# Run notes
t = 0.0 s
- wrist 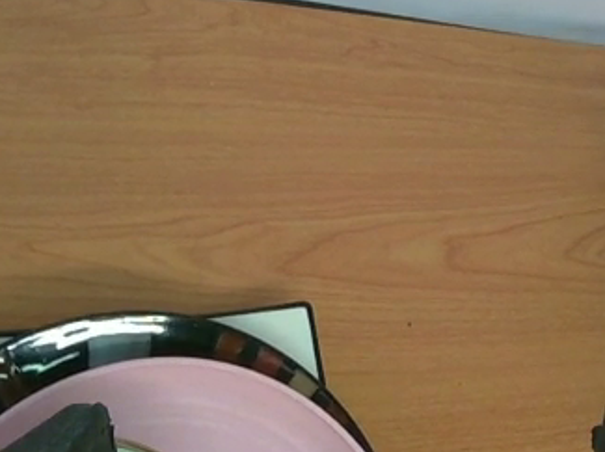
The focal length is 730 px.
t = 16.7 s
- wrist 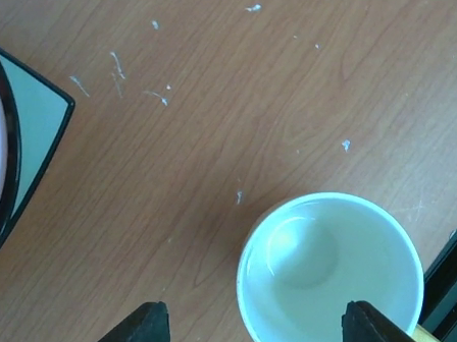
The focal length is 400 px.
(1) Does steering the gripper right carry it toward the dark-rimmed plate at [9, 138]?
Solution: no
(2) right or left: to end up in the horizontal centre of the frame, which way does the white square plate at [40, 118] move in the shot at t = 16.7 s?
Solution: right
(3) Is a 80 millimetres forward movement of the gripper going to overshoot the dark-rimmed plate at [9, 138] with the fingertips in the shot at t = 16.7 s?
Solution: no
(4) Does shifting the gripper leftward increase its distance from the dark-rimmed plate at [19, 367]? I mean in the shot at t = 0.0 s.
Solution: no
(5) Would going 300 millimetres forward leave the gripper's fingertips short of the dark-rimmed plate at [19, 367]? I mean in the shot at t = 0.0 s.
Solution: no
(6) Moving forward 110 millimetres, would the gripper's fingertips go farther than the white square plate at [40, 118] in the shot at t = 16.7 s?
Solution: no
